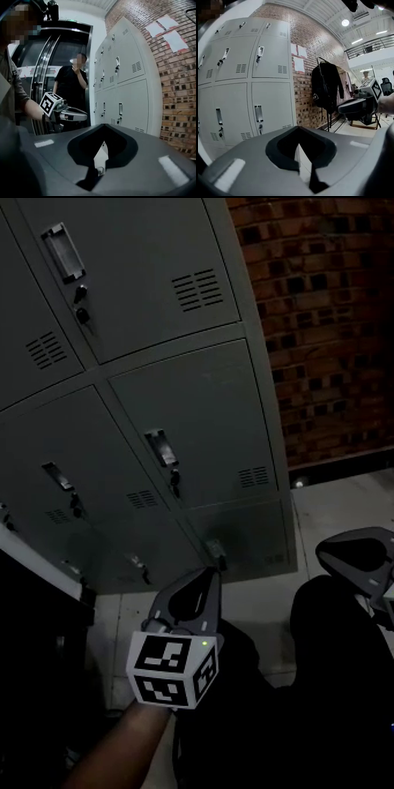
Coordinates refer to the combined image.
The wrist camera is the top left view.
How far off is the spot at (95, 75) from whoever took this picture? Reply in plain English.

The spot at (95, 75) sits about 102.8 centimeters away.

What is the distance between the camera and the spot at (124, 55)? Reply in plain English.

About 39.5 centimeters.

Report the depth value at the person located at (72, 82). Reply in plain English.

The person located at (72, 82) sits about 82.2 centimeters away.

Find the distance between the person located at (72, 82) and the spot at (88, 72). Reply in plain English.

~39.8 centimeters

